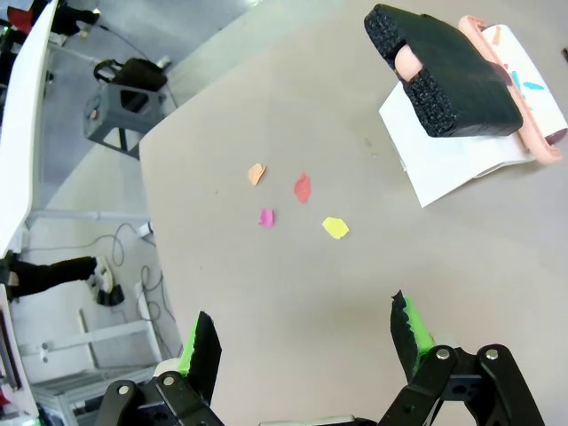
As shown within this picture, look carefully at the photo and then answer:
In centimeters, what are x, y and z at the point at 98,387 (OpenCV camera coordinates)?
(-93.1, 76.7, 123.6)

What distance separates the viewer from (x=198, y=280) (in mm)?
393

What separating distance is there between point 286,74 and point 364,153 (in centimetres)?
13.6

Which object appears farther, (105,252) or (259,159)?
(105,252)

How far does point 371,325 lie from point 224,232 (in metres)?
0.20

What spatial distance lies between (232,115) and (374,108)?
0.18 meters

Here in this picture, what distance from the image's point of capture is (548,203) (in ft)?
0.71

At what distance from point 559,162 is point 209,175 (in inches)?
15.16

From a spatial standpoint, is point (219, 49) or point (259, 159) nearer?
point (259, 159)

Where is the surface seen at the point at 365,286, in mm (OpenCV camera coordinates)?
(72, 54, 295)

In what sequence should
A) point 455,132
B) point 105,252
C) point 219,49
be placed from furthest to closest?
point 105,252, point 219,49, point 455,132

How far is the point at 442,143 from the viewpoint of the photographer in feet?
0.71

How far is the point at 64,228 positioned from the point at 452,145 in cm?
291.4

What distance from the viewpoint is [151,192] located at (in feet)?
1.45

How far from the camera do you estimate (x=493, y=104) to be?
13.8cm

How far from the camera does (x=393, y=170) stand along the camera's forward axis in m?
0.28

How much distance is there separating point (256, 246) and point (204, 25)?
178.7 centimetres

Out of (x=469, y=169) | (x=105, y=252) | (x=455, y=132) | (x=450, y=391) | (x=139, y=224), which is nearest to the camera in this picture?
(x=450, y=391)

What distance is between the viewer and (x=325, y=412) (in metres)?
0.31

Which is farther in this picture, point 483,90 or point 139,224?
point 139,224

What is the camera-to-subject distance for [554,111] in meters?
0.17

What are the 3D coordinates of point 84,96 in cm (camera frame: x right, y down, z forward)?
(-169.5, -110.3, 212.3)

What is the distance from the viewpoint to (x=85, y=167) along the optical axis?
6.850 ft
